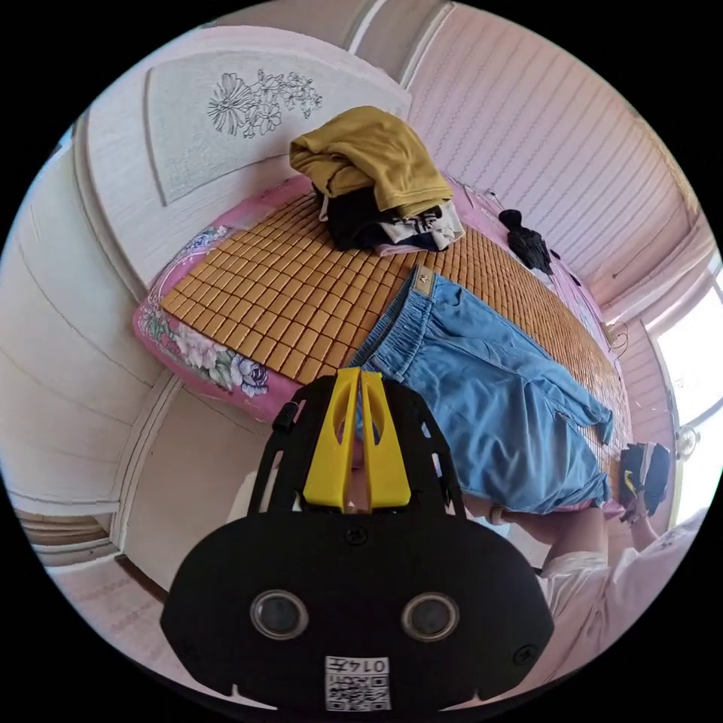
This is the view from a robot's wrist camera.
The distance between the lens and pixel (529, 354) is 39.7 centimeters.
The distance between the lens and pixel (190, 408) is 63.8 centimeters.
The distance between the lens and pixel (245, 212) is 38.2 centimeters.
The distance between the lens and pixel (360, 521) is 4.9 centimeters.
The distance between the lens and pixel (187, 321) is 25.9 centimeters.
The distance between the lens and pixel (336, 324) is 32.1 centimeters.
